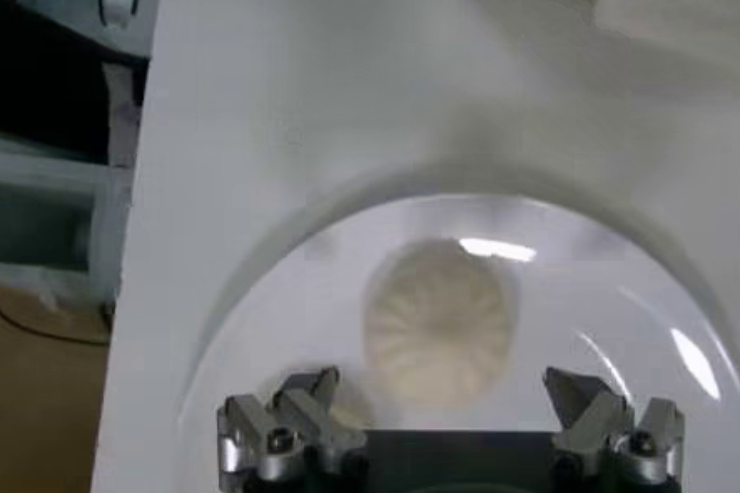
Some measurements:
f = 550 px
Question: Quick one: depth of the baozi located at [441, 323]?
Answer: 31.3 centimetres.

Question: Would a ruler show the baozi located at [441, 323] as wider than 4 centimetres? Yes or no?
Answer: Yes.

